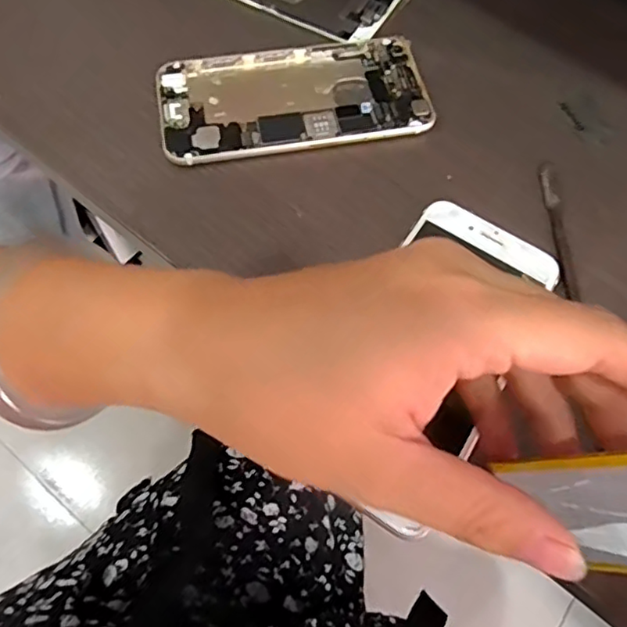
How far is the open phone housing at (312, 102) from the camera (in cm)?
30.3
